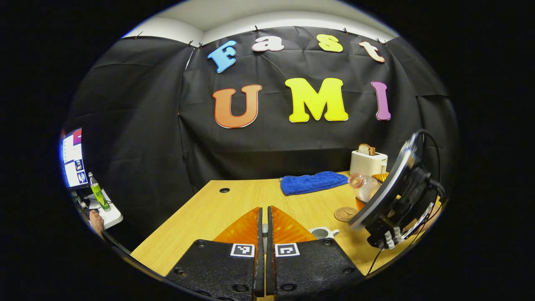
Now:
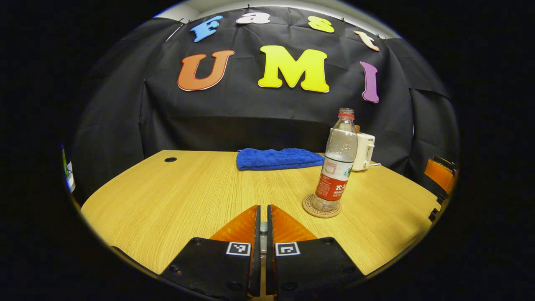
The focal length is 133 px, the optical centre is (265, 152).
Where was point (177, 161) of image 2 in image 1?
[230, 191]
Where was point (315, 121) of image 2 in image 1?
[339, 148]
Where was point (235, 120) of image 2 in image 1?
[275, 153]
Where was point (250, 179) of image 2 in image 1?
[296, 202]
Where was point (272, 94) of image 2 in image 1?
[302, 128]
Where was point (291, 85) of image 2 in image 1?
[317, 118]
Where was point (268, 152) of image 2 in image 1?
[304, 178]
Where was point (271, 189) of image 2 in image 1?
[313, 209]
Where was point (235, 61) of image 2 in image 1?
[265, 97]
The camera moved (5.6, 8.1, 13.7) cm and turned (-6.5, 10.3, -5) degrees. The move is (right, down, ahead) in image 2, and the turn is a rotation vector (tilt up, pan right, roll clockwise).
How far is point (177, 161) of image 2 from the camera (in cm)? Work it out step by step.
Match in image 1: (230, 191)
Lens distortion: too large to triangulate
Estimated depth ≈ 42.9 cm
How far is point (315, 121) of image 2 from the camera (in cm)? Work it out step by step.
Match in image 1: (339, 148)
Lens distortion: too large to triangulate
Estimated depth ≈ 54.7 cm
